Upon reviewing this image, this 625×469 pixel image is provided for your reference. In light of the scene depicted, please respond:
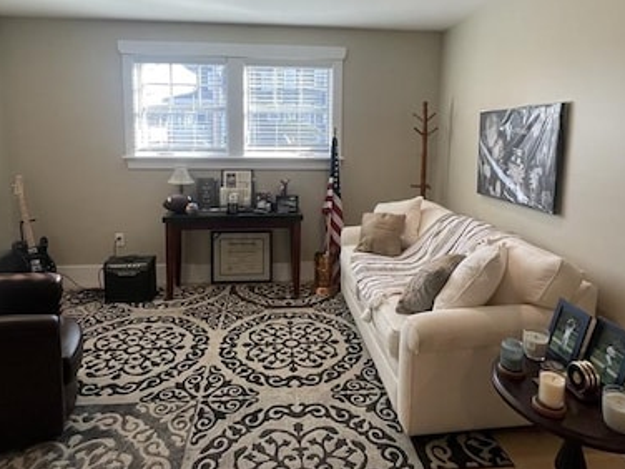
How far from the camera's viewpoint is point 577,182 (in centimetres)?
240

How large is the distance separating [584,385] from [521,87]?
6.64ft

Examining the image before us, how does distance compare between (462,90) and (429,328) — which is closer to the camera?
(429,328)

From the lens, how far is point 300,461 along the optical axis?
7.06ft

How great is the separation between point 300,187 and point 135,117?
5.57 ft

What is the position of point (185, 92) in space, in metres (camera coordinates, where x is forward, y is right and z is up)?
(4.15, -1.22, 1.37)

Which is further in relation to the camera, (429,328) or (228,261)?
(228,261)

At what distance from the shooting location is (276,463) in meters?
2.14

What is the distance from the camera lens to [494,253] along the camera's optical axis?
2.26 metres

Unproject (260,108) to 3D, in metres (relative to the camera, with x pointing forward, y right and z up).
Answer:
(4.25, -0.51, 1.24)

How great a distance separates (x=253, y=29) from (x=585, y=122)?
2940mm

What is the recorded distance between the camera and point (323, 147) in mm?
4401

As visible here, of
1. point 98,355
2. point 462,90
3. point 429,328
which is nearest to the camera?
point 429,328

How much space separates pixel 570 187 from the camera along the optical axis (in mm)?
2455

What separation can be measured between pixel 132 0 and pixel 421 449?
11.6 ft

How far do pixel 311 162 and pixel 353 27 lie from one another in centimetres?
134

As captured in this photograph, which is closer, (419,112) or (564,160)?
(564,160)

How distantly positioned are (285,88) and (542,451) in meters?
3.42

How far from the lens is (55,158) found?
4.13 m

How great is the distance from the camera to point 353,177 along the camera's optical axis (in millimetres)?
4451

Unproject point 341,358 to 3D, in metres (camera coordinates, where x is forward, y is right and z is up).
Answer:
(3.02, 0.19, -0.78)

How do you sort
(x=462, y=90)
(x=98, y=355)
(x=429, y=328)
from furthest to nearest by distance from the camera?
(x=462, y=90) → (x=98, y=355) → (x=429, y=328)

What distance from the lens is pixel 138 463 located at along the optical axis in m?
2.14
